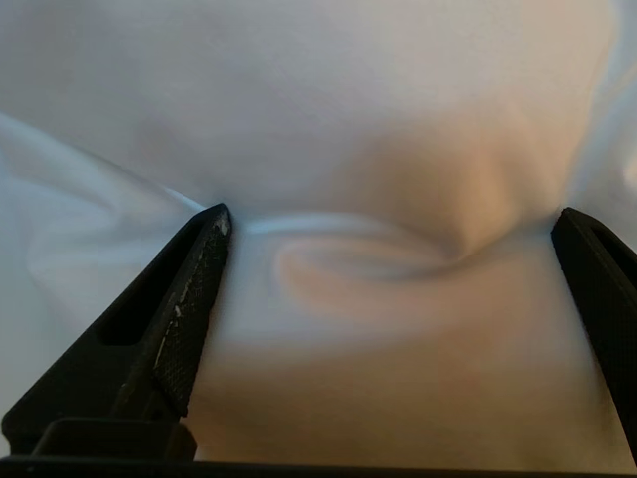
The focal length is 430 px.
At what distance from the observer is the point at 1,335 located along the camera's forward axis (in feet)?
0.439

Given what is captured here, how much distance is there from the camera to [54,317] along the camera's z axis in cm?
14.1

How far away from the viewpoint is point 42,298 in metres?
0.141

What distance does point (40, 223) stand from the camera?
0.476 feet

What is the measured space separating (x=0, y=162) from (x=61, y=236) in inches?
1.24

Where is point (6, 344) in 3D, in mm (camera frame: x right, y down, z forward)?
(-91, 31, 134)

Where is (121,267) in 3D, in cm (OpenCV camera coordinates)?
(-5.9, 0.9, 13.4)

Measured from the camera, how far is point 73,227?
0.143 m

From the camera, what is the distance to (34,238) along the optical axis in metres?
0.144

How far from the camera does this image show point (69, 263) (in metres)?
0.142

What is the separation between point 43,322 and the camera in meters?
0.140

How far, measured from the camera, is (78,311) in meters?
0.140

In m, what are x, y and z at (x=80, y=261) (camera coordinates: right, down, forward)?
(-0.074, 0.007, 0.141)
